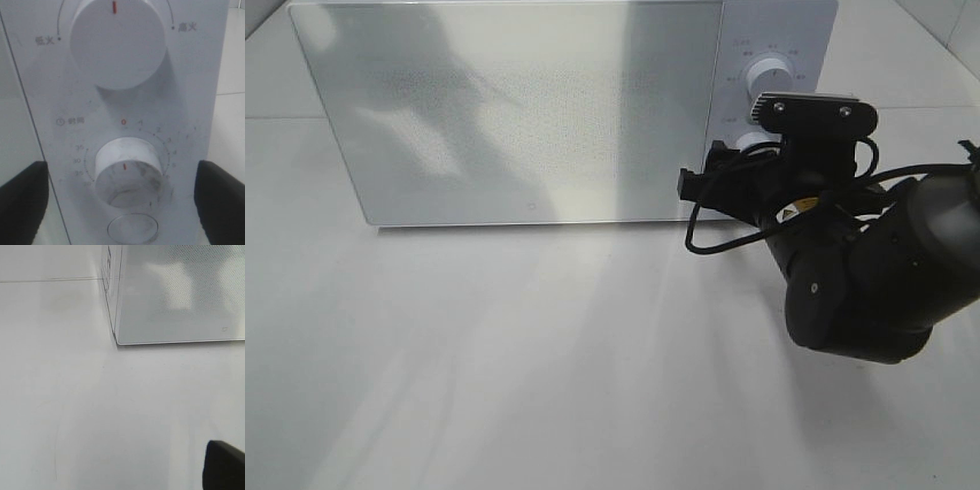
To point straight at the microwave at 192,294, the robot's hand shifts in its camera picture up.
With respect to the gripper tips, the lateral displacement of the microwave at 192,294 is 7 inches right.
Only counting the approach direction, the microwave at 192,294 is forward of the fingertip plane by 15 inches.
